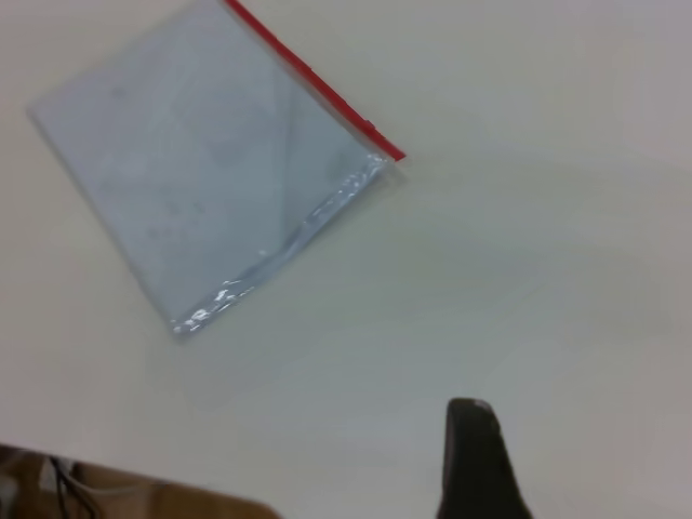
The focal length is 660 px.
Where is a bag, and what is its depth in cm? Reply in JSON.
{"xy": [204, 150], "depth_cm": 58.9}
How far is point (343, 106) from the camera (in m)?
0.58
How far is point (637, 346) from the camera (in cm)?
46.4
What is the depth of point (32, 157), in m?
0.62
